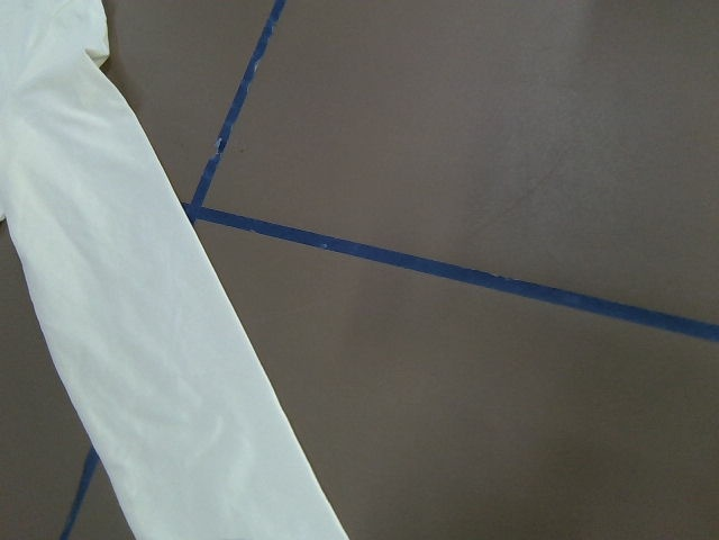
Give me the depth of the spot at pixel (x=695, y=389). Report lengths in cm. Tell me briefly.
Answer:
In camera coordinates, the spot at pixel (x=695, y=389) has a depth of 29.8 cm.
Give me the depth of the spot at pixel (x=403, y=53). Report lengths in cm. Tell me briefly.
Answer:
In camera coordinates, the spot at pixel (x=403, y=53) has a depth of 40.6 cm.
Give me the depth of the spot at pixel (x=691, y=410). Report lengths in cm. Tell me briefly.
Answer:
In camera coordinates, the spot at pixel (x=691, y=410) has a depth of 29.6 cm.
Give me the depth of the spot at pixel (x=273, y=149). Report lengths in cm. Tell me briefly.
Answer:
In camera coordinates, the spot at pixel (x=273, y=149) has a depth of 40.5 cm.
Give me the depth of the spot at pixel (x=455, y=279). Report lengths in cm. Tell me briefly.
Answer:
In camera coordinates, the spot at pixel (x=455, y=279) has a depth of 34.5 cm.
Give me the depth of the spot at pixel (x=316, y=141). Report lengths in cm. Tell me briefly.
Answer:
In camera coordinates, the spot at pixel (x=316, y=141) has a depth of 39.9 cm.
